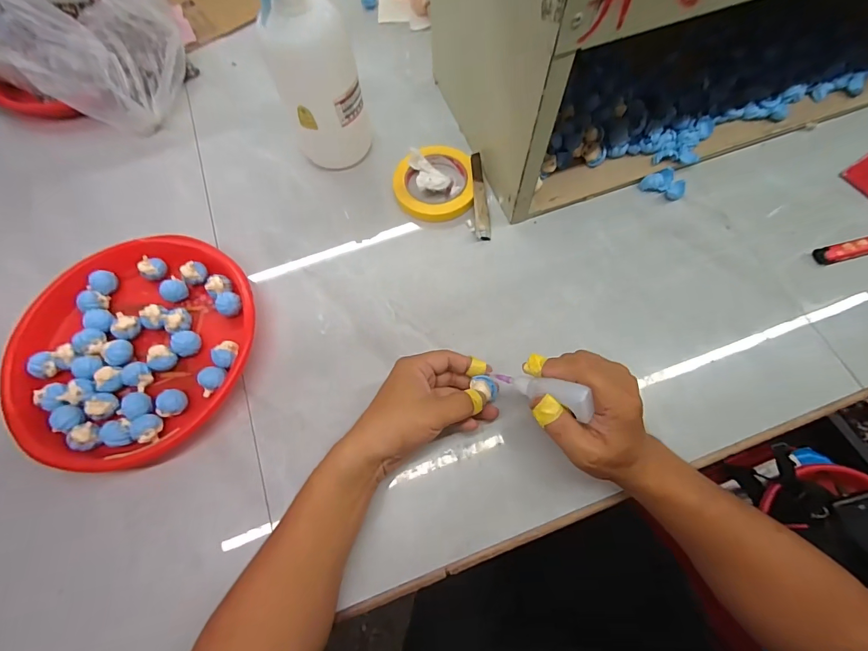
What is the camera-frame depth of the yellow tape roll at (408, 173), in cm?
51.6
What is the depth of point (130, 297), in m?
0.419
